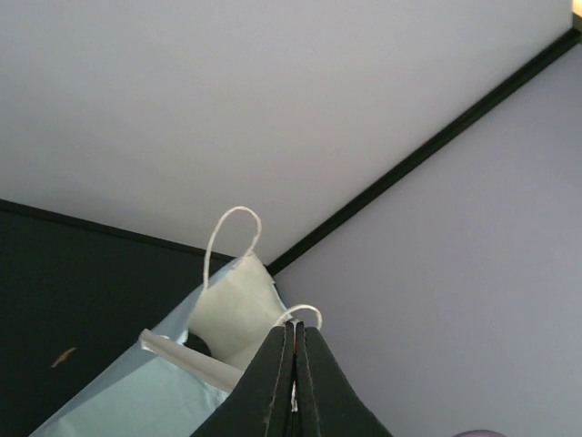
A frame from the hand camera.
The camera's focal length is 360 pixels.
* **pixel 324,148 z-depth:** 77 cm
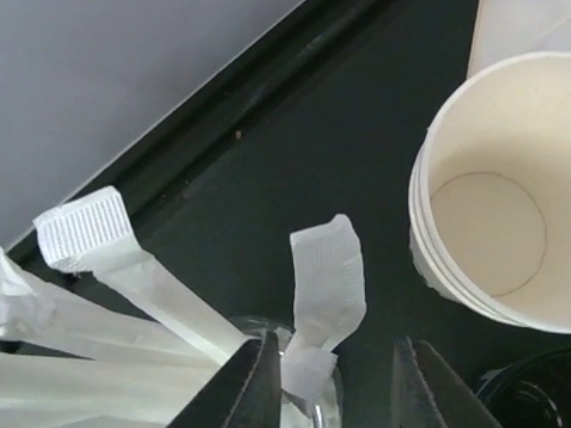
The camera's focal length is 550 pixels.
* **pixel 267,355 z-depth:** 9 cm
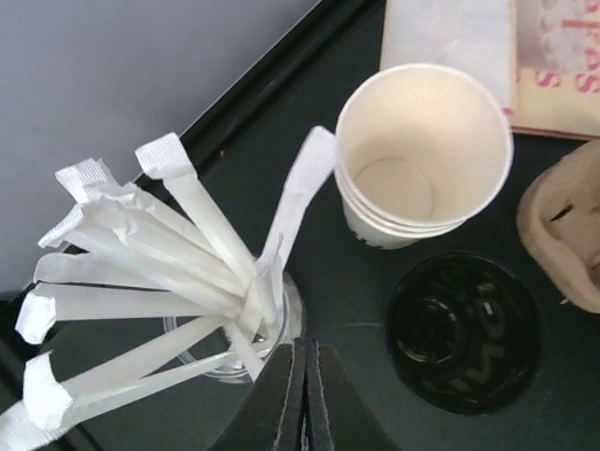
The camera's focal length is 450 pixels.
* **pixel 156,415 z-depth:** 33 cm
